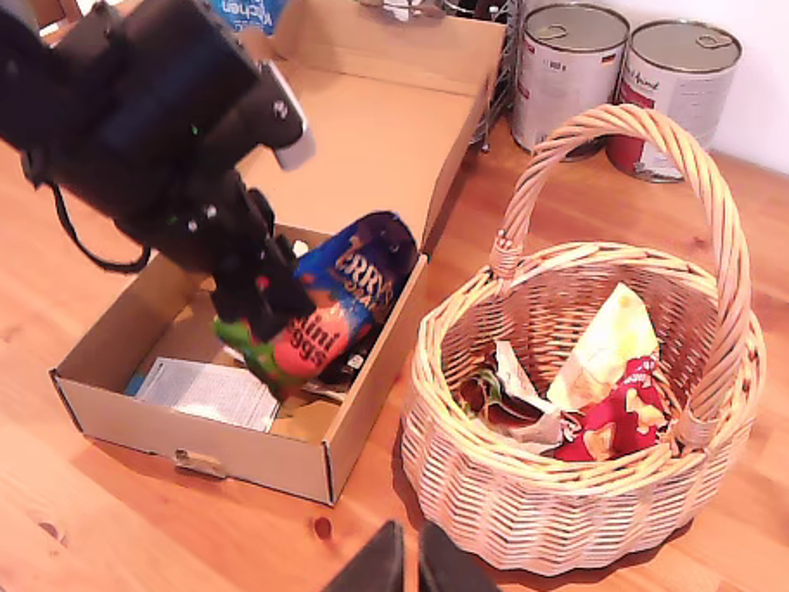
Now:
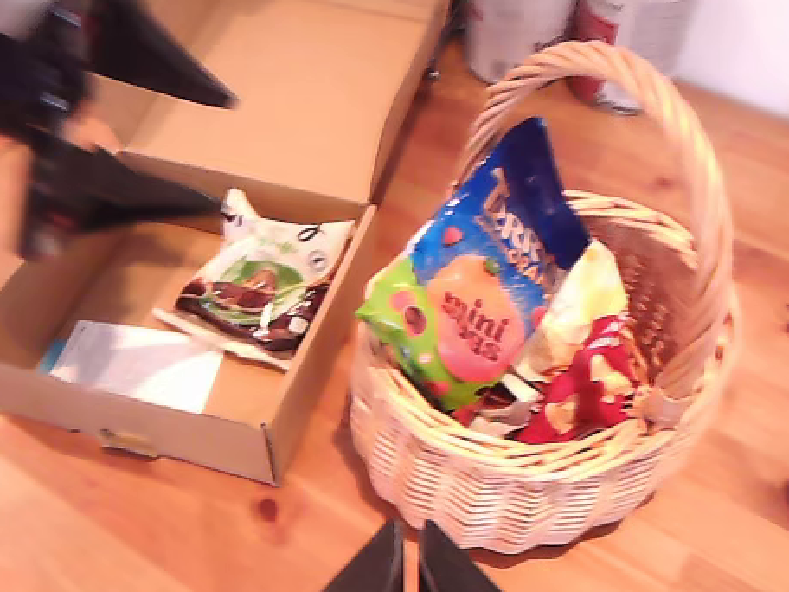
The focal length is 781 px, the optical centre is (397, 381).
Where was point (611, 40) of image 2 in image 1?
[644, 108]
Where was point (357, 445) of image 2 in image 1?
[407, 471]
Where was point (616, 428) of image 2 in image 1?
[649, 450]
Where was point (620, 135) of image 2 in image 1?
[657, 200]
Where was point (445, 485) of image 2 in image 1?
[489, 502]
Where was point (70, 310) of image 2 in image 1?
[150, 348]
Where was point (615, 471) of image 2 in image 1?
[649, 491]
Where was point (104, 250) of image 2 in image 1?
[183, 298]
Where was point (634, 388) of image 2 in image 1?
[666, 420]
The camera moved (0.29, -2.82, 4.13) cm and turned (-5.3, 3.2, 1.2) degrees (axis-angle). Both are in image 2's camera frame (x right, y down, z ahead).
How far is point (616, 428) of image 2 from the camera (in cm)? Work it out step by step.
Match in image 1: (649, 450)
Lens distortion: small
With the camera's turn undone = (649, 450) rotated by (5.3, -3.2, -1.2) degrees = (601, 372)
Shift in y = 372 − 428 = -56 px
Pixels from centre = 372 − 381 = -9 px
Depth = (focal length × move down − pixels from centre × move ahead) ÷ shift = (781 × (-2.82) − (-9) × 4.13) ÷ (-56) = (-2202.42 − (-37.17)) ÷ (-56) = -2165.25 ÷ (-56) = 38.7 cm
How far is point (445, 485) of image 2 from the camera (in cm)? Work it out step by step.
Match in image 1: (489, 502)
Lens distortion: small
With the camera's turn undone = (489, 502) rotated by (5.3, -3.2, -1.2) degrees = (446, 427)
Shift in y = 427 − 485 = -58 px
Pixels from centre = 427 − 381 = 46 px
Depth = (focal length × move down − pixels from centre × move ahead) ÷ shift = (781 × (-2.82) − 46 × 4.13) ÷ (-58) = (-2202.42 − 189.98) ÷ (-58) = -2392.4 ÷ (-58) = 41.2 cm
